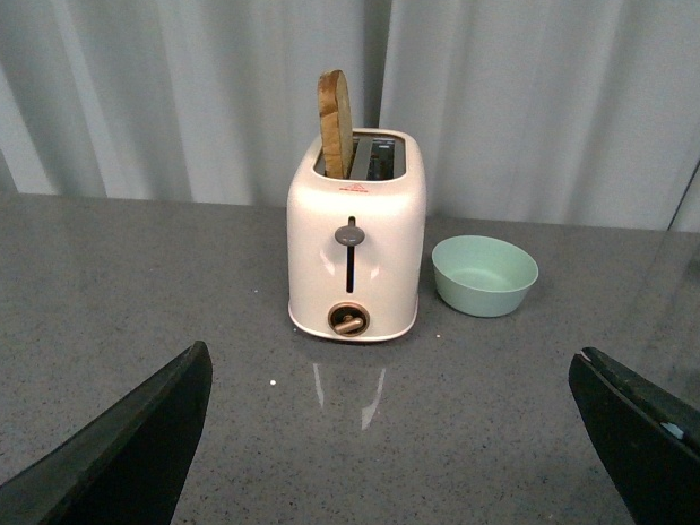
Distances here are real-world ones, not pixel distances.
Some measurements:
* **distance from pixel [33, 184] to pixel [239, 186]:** 0.351 metres
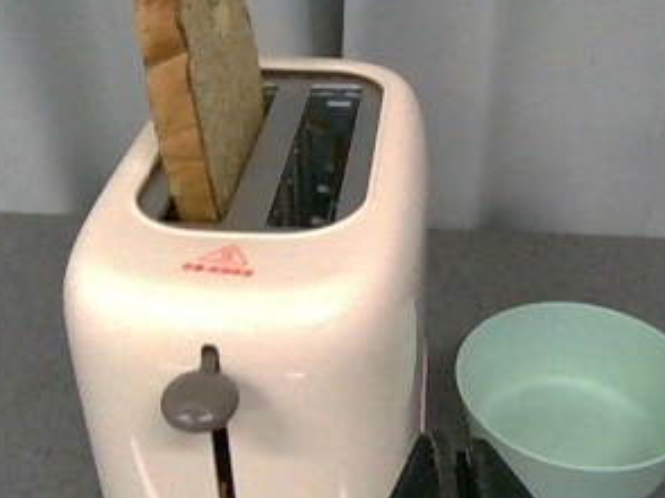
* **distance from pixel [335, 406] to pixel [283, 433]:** 0.020 metres
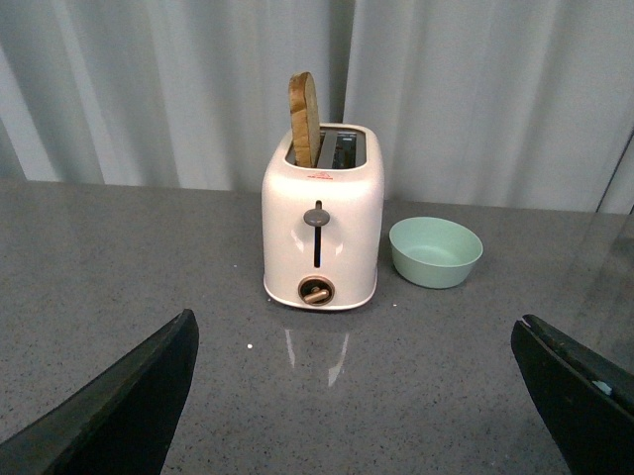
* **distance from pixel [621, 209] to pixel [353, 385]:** 0.638 metres
